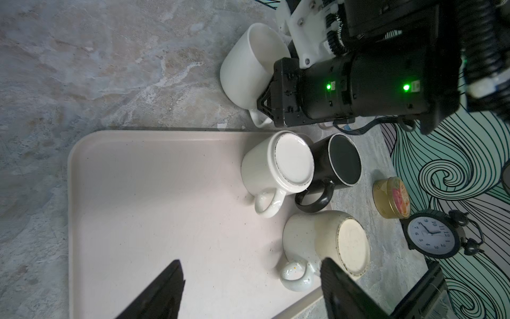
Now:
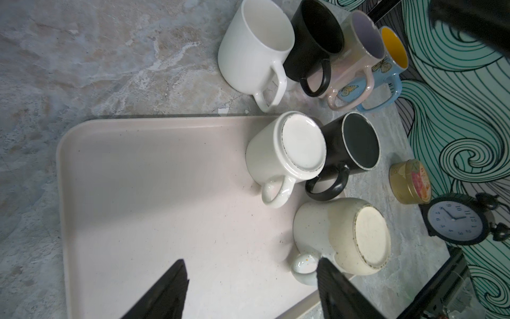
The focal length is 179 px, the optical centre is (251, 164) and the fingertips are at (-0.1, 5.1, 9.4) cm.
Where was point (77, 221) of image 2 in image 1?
[82, 224]
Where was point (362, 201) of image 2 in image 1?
[345, 214]
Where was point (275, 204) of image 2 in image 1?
[267, 214]
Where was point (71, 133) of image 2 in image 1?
[83, 141]
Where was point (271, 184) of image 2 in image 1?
[264, 195]
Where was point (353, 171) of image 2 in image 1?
[337, 186]
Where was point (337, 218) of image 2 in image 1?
[322, 229]
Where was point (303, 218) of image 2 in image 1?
[292, 228]
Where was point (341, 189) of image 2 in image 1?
[327, 202]
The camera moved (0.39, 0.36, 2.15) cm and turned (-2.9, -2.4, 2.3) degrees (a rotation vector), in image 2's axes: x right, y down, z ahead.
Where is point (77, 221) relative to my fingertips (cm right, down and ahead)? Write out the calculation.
Match in image 1: (82, 224)
Lens distortion: small
Without the rotation = (82, 224) rotated by (2.9, 2.4, -2.3) degrees = (100, 218)
Disparity in x = 100 − 77 = 23 px
Pixels from centre = 100 − 251 = -151 px
Depth = (focal length × move right − pixels from centre × move ahead) ÷ disparity = (179 × 0.39 − (-151) × 2.15) ÷ 23 = (69.81 − (-324.65)) ÷ 23 = 394.46 ÷ 23 = 17.2 cm
Right of the camera ≈ -16.7 cm
Down from the camera ≈ 5.1 cm
From the fingertips = (right, down, depth) − fingertips = (-16.7, 5.1, 17.2) − (-0.1, 5.1, 9.4) = (-16.6, 0.0, 7.8) cm
Would the fingertips close on that exact spot? no
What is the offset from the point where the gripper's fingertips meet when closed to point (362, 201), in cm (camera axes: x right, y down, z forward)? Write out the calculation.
Match in image 1: (345, 214)
Lens distortion: small
Without the rotation = (345, 214) rotated by (2.9, 2.4, -2.3) degrees = (355, 201)
Disparity in x = 355 − 362 = -7 px, too small to triangulate
Depth ≈ 22.5 cm
Right of the camera ≈ 14.0 cm
Down from the camera ≈ 4.4 cm
From the fingertips = (right, down, depth) − fingertips = (14.0, 4.4, 22.5) − (-0.1, 5.1, 9.4) = (14.1, -0.7, 13.1) cm
Would the fingertips close on that exact spot? no
